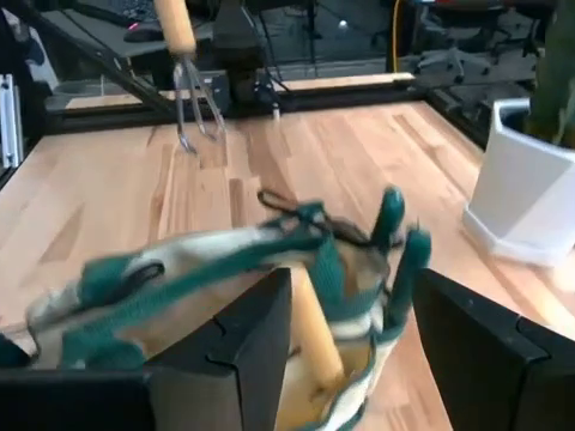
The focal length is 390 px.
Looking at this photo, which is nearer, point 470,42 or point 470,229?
point 470,229

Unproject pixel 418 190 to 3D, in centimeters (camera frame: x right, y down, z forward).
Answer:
(18.2, -3.4, 52.2)

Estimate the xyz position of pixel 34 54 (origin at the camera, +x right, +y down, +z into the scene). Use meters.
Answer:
(-0.411, -0.263, 0.666)

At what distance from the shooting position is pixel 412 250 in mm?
185

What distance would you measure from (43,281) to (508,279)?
1.591ft

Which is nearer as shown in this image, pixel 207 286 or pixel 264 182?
pixel 207 286

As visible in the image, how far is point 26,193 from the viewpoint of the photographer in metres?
0.570

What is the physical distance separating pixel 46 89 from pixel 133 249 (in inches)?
17.25

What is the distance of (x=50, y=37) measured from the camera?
63.6 centimetres

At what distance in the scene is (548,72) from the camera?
33.2 cm

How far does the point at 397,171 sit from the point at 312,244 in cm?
40.4

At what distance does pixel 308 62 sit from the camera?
3.899 metres

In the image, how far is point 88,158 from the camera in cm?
64.7

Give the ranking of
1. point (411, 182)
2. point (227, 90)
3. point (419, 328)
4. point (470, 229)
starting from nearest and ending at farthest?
point (419, 328)
point (470, 229)
point (411, 182)
point (227, 90)

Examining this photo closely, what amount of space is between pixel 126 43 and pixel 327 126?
2.001 feet

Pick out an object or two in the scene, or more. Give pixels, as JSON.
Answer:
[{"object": "mini rake", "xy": [187, 83]}]

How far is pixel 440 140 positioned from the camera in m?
0.635

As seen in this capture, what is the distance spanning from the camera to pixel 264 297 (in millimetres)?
85
